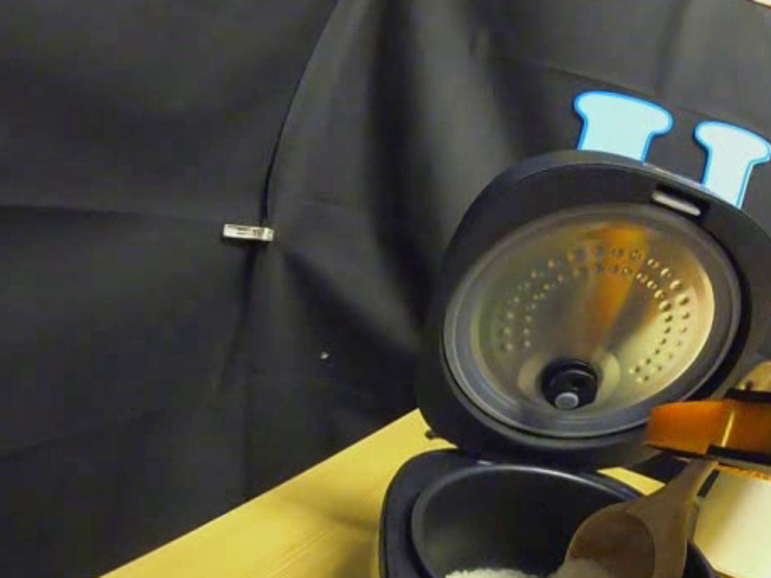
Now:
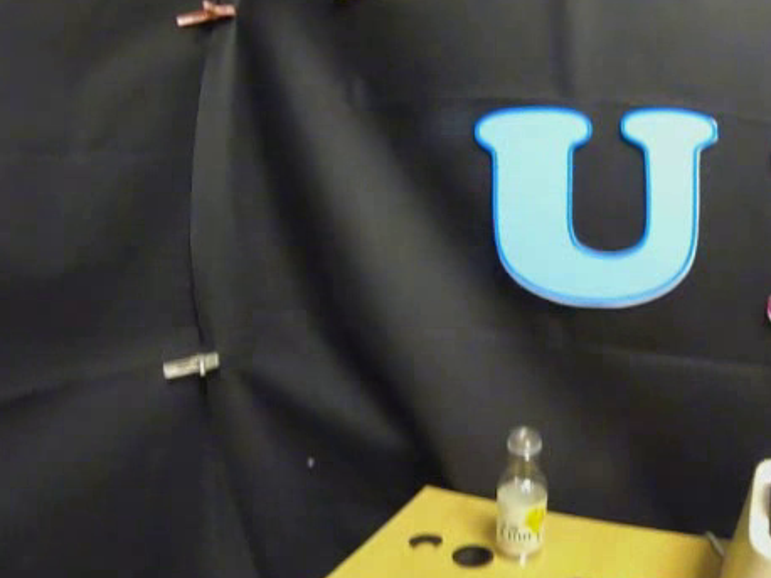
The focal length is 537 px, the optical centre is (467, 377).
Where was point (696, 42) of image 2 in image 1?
out of view
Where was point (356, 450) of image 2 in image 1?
[372, 349]
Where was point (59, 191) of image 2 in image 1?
[197, 41]
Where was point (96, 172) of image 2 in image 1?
[232, 38]
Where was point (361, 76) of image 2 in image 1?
[488, 31]
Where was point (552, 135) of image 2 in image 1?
[638, 121]
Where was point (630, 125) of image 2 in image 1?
[703, 131]
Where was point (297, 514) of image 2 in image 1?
[293, 403]
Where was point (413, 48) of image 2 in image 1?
[542, 21]
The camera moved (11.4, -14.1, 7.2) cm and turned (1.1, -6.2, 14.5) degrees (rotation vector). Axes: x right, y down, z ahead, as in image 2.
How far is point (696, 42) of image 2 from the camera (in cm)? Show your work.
Same point in image 1: out of view, so can't triangulate
Estimated depth ≈ 54.4 cm
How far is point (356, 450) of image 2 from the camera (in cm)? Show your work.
Same point in image 1: (372, 349)
Lens distortion: too large to triangulate
Estimated depth ≈ 83.9 cm
